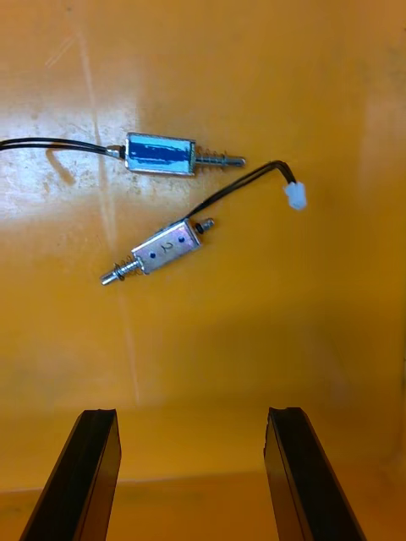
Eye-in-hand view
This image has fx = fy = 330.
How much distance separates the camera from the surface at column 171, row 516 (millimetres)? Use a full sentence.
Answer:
The surface at column 171, row 516 sits 182 mm from the camera.
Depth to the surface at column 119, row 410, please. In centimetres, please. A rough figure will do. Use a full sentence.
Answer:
From where the picture was taken, the surface at column 119, row 410 is about 19 cm away.
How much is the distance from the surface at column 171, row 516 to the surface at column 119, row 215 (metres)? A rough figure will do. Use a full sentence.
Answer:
Measured in 3D, the distance from the surface at column 171, row 516 to the surface at column 119, row 215 is 0.17 m.
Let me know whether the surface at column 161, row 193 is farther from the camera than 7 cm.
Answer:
Yes.
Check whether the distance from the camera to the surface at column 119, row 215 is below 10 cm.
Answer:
No.
